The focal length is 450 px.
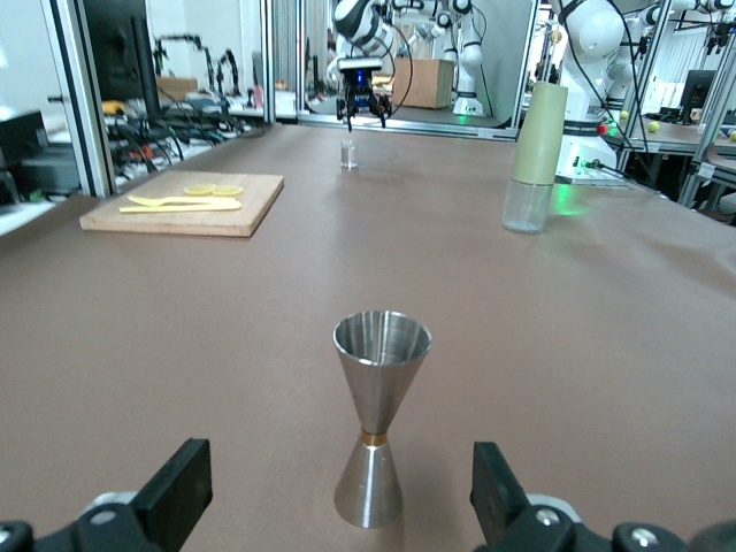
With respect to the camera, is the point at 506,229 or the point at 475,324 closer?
the point at 475,324

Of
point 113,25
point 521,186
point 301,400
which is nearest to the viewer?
point 301,400

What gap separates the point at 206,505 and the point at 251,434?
16.4 centimetres

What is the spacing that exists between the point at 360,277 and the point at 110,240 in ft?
1.14

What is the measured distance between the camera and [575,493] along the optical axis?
276 millimetres

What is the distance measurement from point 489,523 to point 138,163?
1.11 metres

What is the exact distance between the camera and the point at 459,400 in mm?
351

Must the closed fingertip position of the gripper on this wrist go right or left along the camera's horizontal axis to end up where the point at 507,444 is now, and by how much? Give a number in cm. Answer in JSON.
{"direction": "right", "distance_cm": 10.5}

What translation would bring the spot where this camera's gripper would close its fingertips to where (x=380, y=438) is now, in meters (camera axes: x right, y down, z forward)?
(0.015, 0.023, 0.077)

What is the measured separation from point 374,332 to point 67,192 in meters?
0.78

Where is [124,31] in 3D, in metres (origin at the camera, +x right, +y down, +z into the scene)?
(-0.727, -0.732, 1.297)

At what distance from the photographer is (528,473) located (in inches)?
11.39

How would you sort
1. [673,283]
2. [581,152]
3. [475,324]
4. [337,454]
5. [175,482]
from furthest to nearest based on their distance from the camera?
[581,152] → [673,283] → [475,324] → [337,454] → [175,482]

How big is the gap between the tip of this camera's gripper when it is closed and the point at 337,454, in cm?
14.1

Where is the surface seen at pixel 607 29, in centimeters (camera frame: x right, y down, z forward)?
(52.9, -56.4, 99.1)

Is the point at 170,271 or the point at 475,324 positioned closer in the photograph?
the point at 475,324

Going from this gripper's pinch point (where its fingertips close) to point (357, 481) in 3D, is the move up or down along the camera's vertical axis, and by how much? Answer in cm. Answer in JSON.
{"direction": "down", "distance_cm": 5.1}

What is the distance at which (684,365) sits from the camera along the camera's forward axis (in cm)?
41.8

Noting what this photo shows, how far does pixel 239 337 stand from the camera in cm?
41.1

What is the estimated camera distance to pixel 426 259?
0.61 m

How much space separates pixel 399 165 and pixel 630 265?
726mm

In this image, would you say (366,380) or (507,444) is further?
(507,444)

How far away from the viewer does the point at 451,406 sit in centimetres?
34.4

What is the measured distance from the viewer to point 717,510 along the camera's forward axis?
273 mm

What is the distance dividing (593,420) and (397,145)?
1377 millimetres

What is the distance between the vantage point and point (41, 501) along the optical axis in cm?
24.9

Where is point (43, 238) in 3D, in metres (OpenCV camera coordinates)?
(-0.441, -0.056, 0.592)
